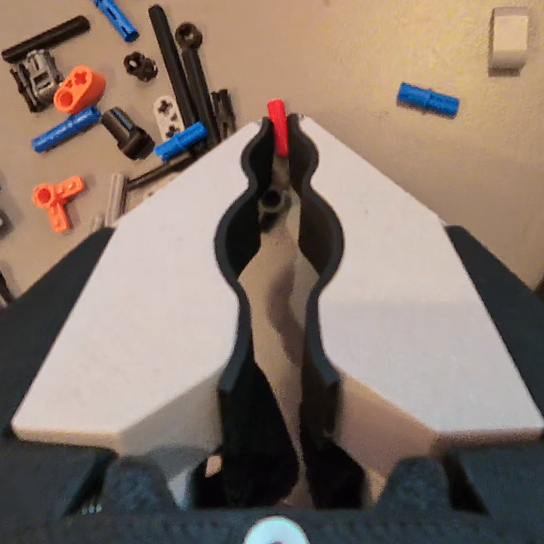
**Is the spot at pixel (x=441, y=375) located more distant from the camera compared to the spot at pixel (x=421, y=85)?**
no

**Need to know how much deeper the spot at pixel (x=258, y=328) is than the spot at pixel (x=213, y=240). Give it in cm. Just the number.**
6.6

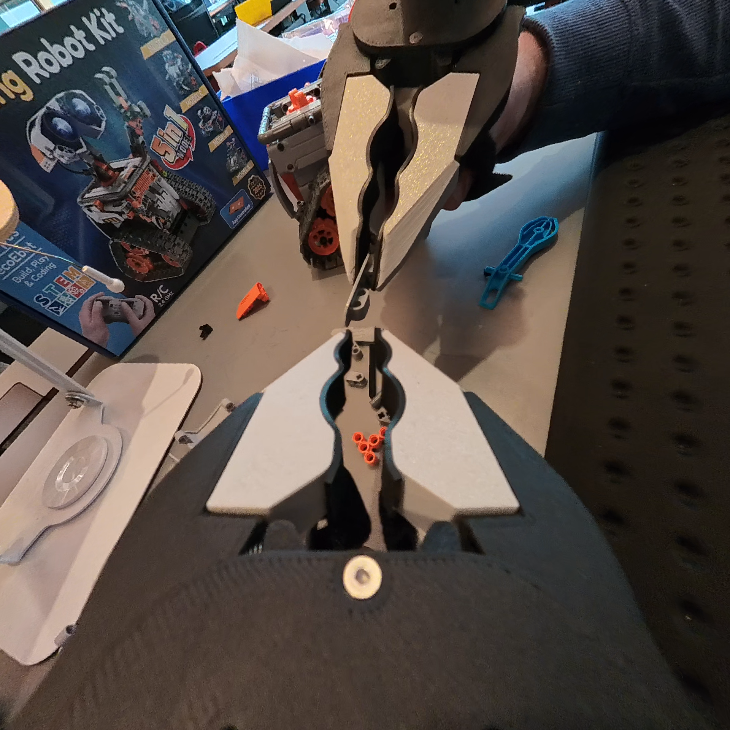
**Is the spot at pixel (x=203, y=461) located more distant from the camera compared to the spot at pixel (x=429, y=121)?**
no

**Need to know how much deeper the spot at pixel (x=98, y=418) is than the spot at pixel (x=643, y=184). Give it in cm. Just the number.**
8.3

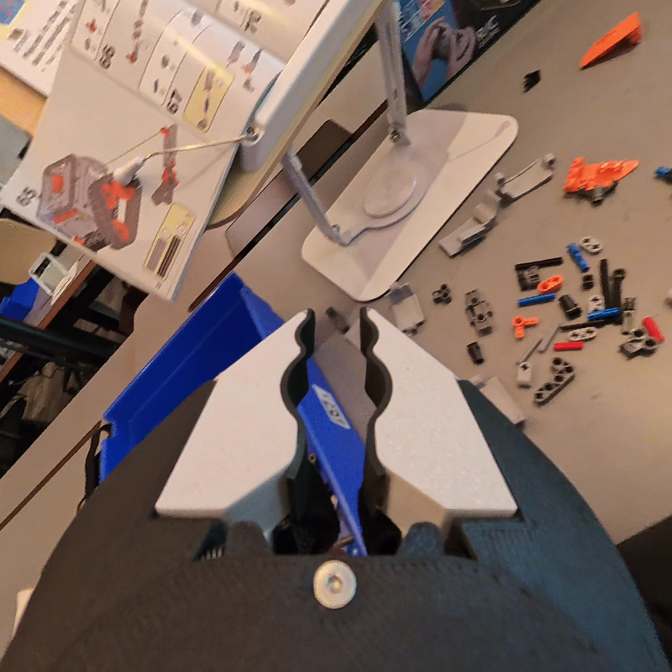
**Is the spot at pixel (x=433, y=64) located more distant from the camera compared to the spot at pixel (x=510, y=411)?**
yes

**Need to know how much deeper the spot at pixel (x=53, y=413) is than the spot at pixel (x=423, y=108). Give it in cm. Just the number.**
257.2

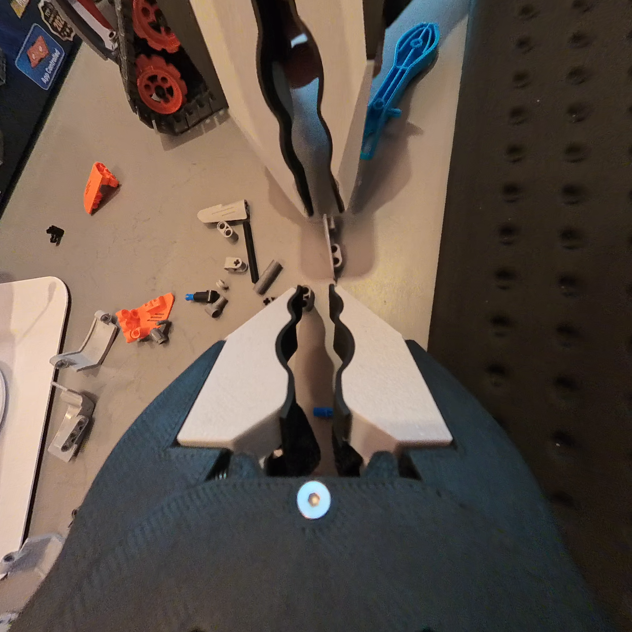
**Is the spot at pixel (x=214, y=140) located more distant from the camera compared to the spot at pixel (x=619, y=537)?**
yes

